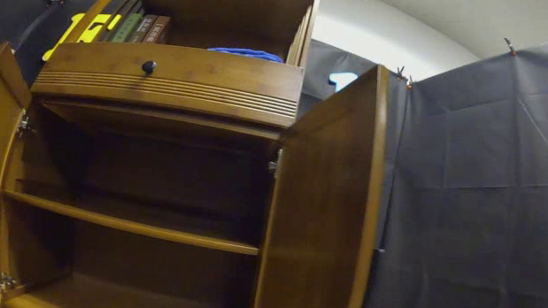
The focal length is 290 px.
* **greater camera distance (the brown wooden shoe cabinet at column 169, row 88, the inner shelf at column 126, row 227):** the brown wooden shoe cabinet
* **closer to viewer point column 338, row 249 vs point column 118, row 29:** point column 338, row 249
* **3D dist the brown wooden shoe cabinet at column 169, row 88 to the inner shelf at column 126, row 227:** 0.276 m
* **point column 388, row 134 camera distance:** 1.221 m
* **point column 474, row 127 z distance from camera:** 0.847 m
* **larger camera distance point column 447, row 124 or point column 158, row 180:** point column 447, row 124
